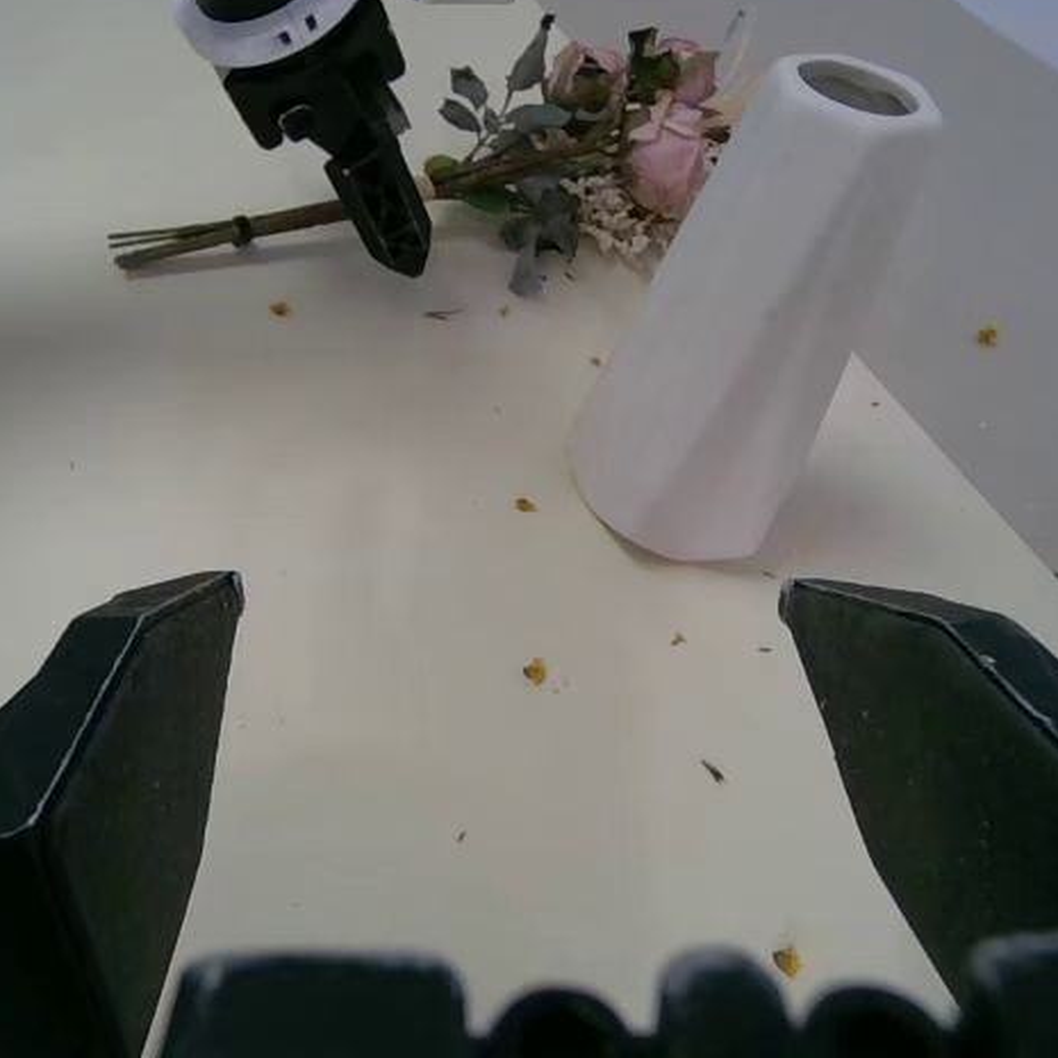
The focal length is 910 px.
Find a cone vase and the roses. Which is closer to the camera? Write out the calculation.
Cone vase: pixel (747, 331), depth ~ 24.6 cm
Roses: pixel (608, 130), depth ~ 41.1 cm
Comparison: 24.6 < 41.1
Closer: cone vase
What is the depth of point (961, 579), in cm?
32.8
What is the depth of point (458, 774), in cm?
24.5
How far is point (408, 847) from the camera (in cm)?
23.0
